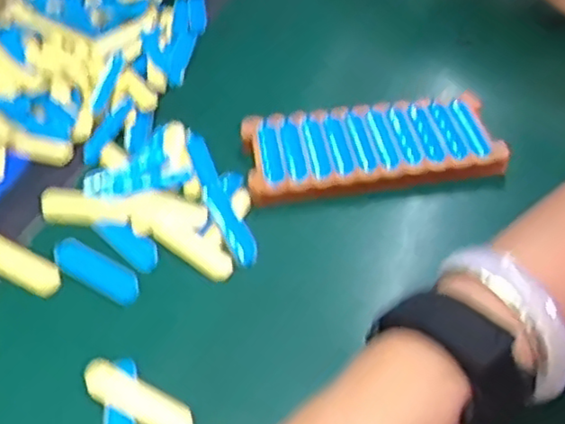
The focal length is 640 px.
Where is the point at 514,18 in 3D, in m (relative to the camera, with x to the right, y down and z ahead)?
(0.223, -0.186, 0.603)

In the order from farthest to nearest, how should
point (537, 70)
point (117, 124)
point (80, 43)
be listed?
point (537, 70) > point (80, 43) > point (117, 124)

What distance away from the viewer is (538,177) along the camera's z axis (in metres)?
0.714

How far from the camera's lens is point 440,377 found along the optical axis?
0.216 metres

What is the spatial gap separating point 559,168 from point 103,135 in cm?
48.3

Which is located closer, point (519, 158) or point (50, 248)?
point (50, 248)

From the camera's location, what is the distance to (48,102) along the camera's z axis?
510mm

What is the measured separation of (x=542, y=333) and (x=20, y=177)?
1.208ft

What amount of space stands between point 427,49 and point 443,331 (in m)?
0.619

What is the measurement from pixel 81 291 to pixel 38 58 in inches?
9.68

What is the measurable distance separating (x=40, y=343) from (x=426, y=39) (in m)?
0.579

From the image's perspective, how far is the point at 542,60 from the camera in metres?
0.614

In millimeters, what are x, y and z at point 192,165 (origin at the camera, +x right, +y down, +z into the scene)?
(-62, -33, 451)

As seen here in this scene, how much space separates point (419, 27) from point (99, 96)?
0.424 meters

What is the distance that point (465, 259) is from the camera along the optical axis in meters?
0.255

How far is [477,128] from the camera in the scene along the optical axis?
1.460ft

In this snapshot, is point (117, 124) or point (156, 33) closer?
point (117, 124)

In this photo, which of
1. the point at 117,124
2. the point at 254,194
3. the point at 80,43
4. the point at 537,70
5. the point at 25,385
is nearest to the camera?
the point at 25,385

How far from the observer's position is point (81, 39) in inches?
22.11

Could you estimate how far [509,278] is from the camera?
0.793ft

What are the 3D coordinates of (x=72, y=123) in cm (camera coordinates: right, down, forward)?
(-16.1, -6.8, 49.8)

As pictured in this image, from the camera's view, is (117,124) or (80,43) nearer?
(117,124)

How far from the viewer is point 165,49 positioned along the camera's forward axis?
0.564 m
